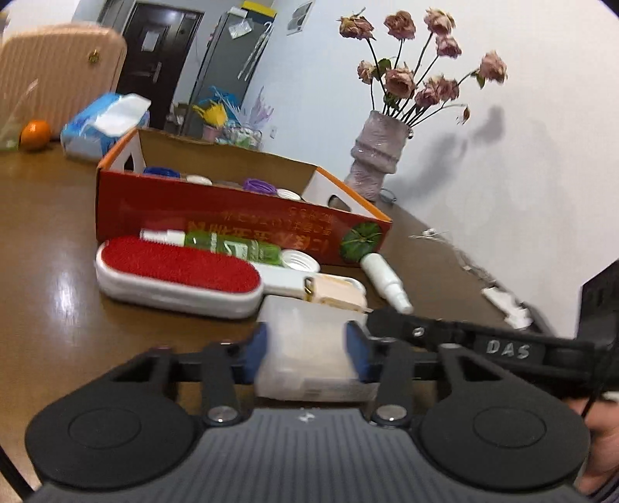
[INFO] the point at [106, 108] camera distance: 35 cm
[INFO] the point at [494, 163] vs the point at [440, 187] farther: the point at [440, 187]
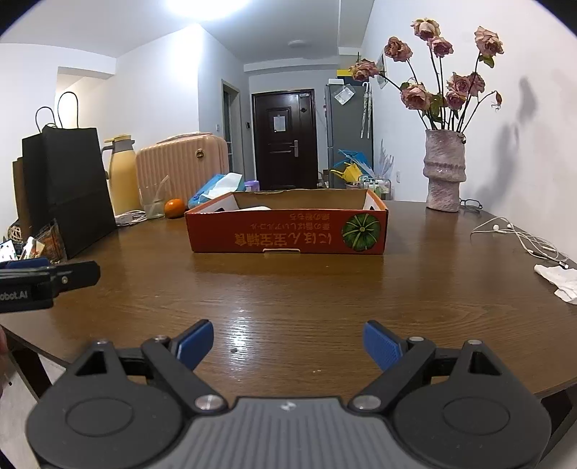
[INFO] the point at [136, 208] camera distance: 85 cm
[INFO] the point at [244, 38] vs the point at [174, 333] farther: the point at [244, 38]
